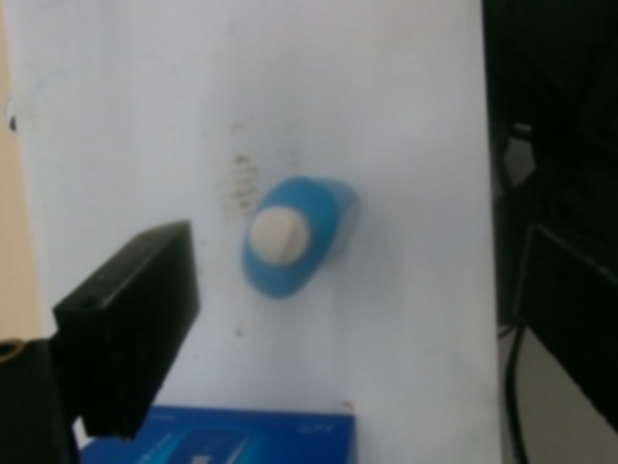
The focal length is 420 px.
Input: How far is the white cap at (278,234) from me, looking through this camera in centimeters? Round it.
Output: About 23 cm.
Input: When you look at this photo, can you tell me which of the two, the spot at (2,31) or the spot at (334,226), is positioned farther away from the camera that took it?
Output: The spot at (2,31).
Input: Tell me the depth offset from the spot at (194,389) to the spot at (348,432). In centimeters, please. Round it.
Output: About -7 cm.
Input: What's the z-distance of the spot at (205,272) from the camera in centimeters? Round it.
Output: About 45 cm.
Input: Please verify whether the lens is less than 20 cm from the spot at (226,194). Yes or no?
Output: No.
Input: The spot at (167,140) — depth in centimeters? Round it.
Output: About 44 cm.
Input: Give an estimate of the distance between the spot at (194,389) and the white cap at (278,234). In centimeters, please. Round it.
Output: About 31 cm.
